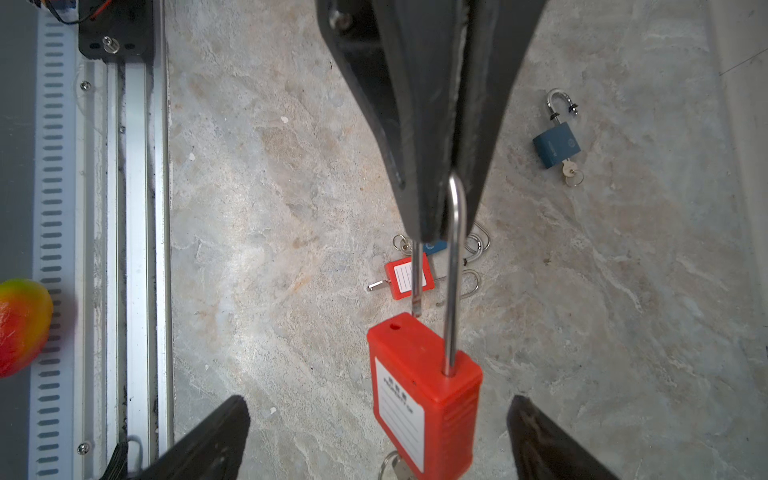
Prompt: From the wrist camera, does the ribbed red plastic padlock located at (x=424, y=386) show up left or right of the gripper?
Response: right

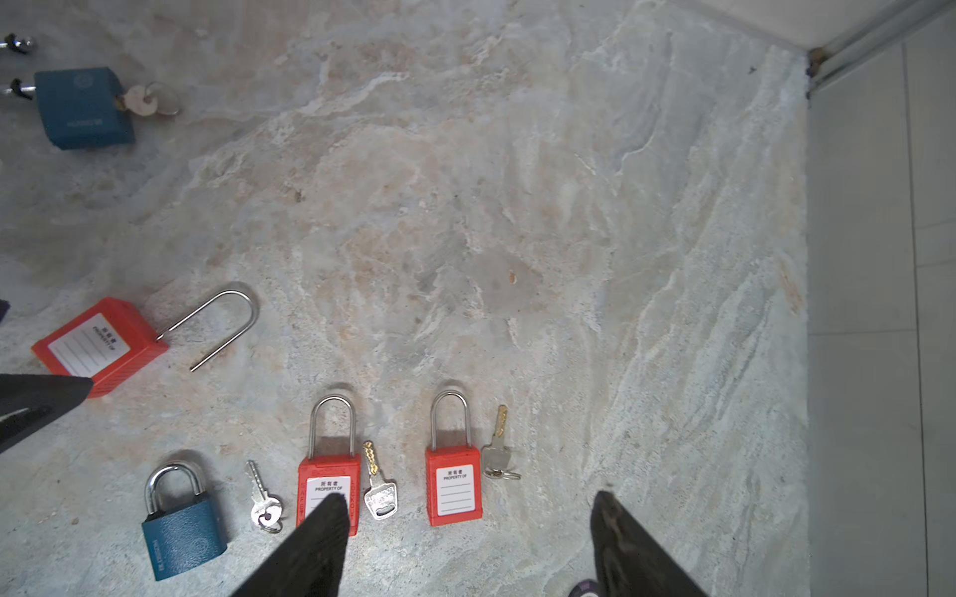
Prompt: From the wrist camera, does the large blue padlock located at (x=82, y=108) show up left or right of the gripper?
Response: left

